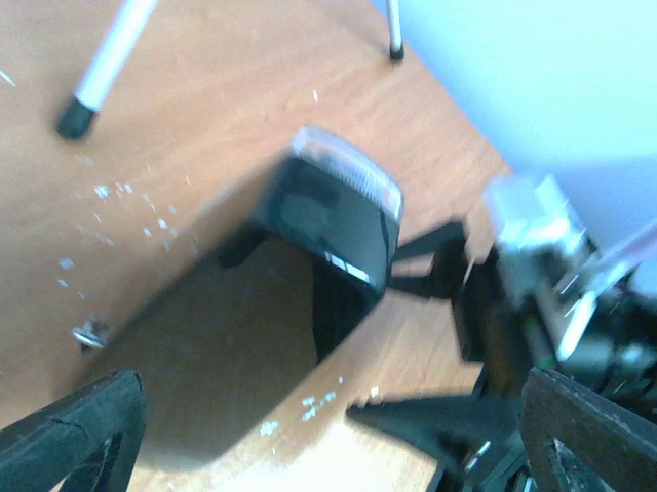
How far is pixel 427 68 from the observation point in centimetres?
62.1

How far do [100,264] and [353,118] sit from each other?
30.0 cm

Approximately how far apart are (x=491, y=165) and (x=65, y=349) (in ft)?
1.754

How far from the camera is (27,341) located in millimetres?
214

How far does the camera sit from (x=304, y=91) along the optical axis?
1.371 feet

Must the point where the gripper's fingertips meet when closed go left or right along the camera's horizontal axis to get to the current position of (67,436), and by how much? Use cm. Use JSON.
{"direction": "left", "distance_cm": 4.5}

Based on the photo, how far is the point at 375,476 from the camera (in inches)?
11.23

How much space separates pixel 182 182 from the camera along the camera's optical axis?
0.302m

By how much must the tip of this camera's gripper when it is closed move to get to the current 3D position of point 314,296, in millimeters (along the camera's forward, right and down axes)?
(6, -4, -22)

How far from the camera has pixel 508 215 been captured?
16.9 centimetres

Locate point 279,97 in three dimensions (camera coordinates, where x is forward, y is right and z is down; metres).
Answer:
(0.395, -0.045, -0.147)

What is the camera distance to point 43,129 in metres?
0.265

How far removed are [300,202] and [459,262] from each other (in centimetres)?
19.0

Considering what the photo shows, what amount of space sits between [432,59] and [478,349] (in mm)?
514

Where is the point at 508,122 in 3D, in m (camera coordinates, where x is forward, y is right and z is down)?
(0.595, 0.274, -0.186)

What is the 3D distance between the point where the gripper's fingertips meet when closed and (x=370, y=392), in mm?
232

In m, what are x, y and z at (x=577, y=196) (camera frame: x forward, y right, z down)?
(0.596, 0.378, -0.076)

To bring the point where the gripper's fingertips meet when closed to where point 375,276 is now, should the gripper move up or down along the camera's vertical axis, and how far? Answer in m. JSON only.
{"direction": "up", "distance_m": 0.028}

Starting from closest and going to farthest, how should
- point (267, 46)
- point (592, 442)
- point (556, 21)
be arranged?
1. point (592, 442)
2. point (267, 46)
3. point (556, 21)

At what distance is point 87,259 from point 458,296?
238 mm

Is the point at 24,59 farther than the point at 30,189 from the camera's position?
Yes

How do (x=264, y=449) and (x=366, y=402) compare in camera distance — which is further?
(x=264, y=449)

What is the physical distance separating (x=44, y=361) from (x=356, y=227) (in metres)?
0.208

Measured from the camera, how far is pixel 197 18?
0.381 m

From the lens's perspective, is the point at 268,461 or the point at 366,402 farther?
the point at 268,461

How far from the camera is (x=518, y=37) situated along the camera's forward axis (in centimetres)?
53.3

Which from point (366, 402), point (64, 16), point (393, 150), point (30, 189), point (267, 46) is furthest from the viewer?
point (393, 150)
